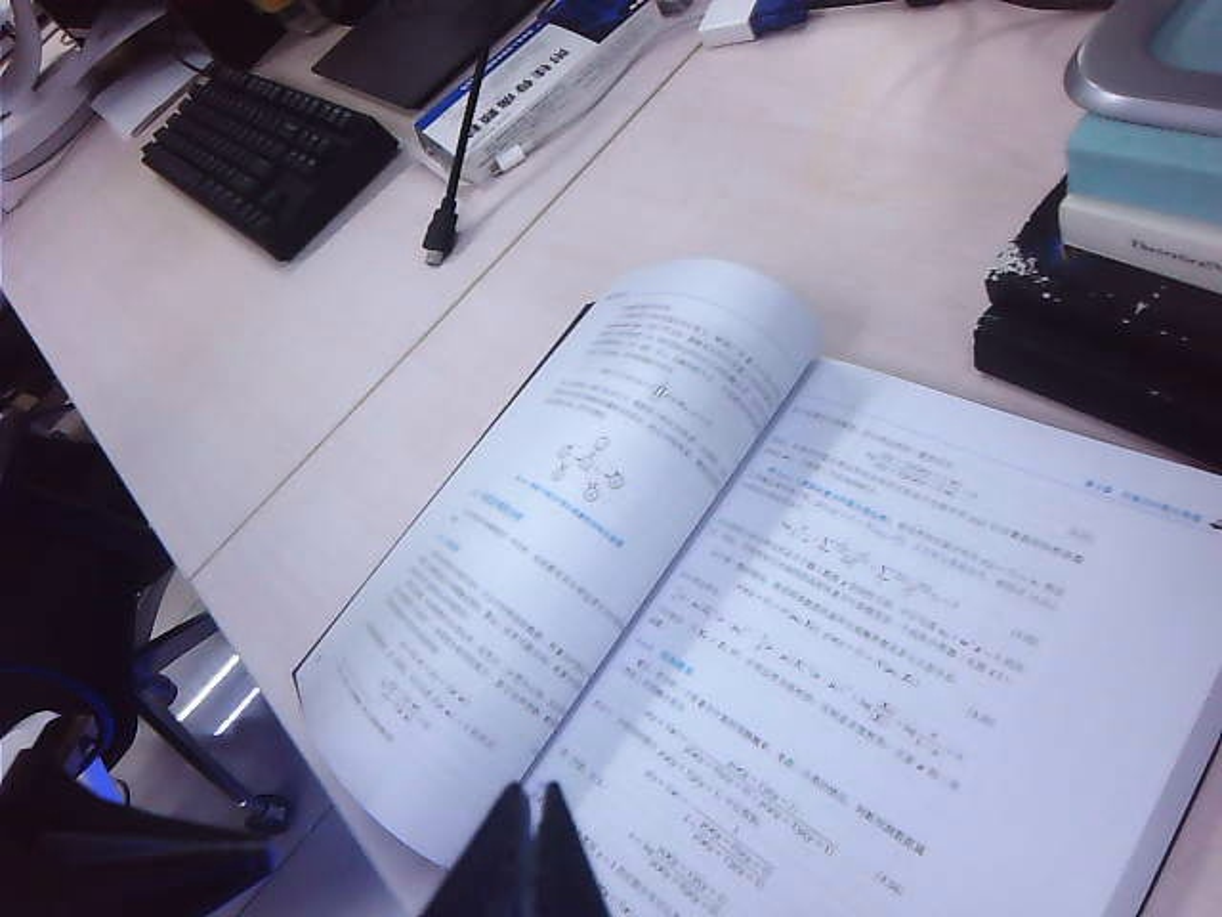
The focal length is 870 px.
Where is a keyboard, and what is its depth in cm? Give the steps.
Location: (268, 153)
Edge pixels: (221, 218), (309, 96)
Apparent size = √((309 − 221)² + (218 − 96)²) = 150 px
True size ≈ 13.4 cm
Depth = focal length × true size / apparent size = 870 × 13.4 / 150 = 77.7 cm
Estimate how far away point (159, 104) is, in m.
1.042
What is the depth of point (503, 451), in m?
0.385
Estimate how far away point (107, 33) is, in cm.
107.7
